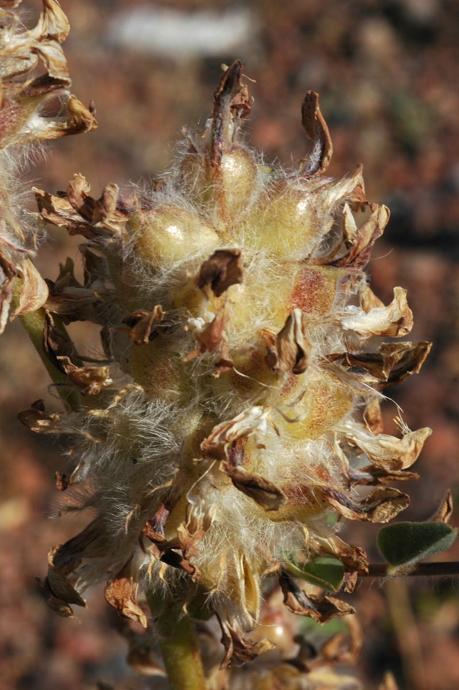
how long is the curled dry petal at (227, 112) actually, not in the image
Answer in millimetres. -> Around 17 mm, longest side.
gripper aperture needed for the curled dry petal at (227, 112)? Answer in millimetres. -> It's about 5 mm across.
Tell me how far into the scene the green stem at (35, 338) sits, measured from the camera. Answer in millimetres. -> That's 158 mm.
